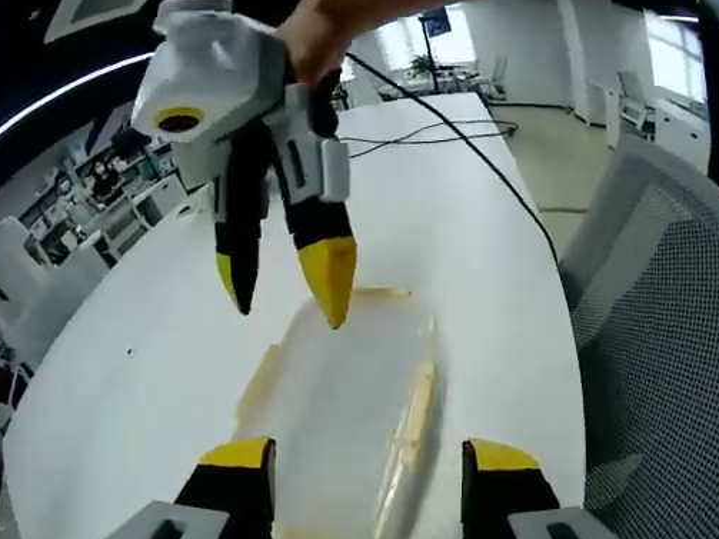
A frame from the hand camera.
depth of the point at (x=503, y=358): 8.8 in
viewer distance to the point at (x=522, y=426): 6.8 in
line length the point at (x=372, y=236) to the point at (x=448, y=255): 4.6 in
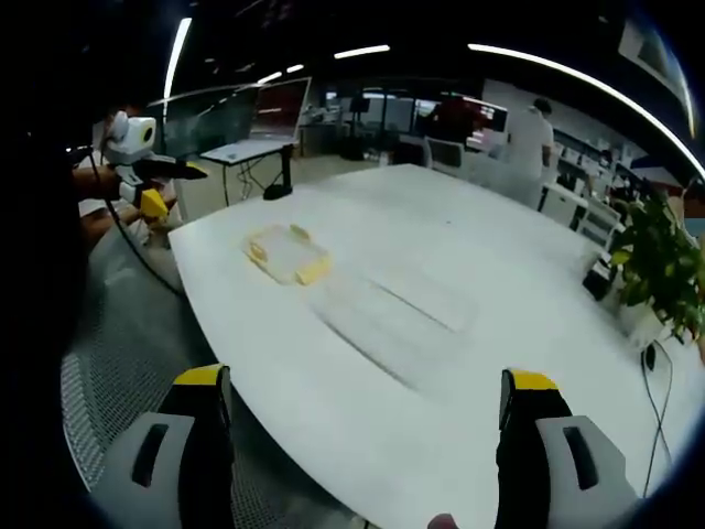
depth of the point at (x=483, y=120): 92.8 in
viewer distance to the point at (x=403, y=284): 14.6 in
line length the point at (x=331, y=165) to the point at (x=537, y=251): 166.3 in
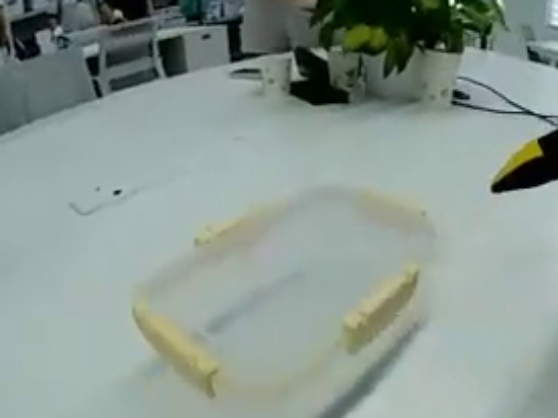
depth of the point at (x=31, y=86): 35.7 in
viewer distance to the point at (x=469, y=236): 14.8 in
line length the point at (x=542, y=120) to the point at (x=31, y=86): 45.4 in
